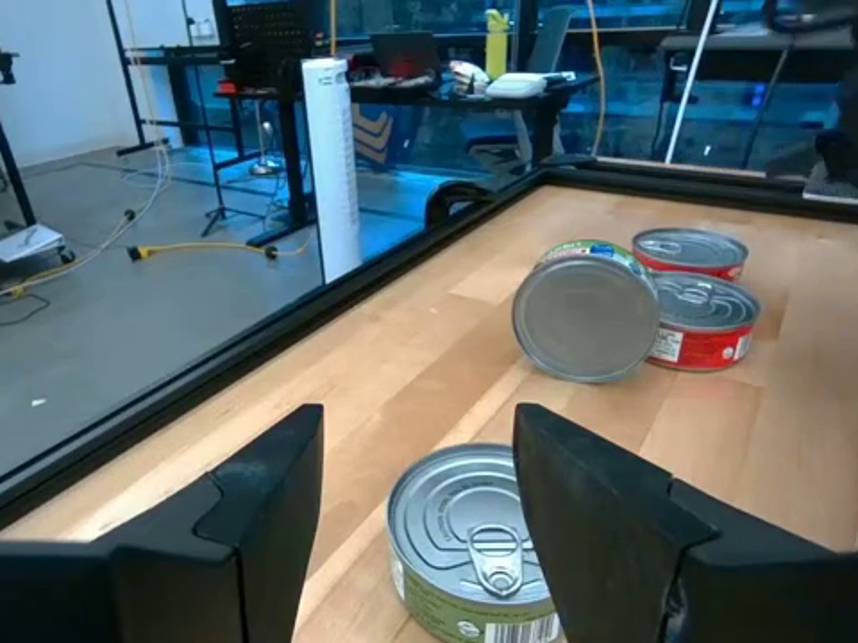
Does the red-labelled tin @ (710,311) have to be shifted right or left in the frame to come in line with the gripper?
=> Left
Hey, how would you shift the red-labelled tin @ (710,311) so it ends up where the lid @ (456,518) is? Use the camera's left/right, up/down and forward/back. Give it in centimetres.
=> 18.6 cm left, 8.9 cm down, 13.7 cm back
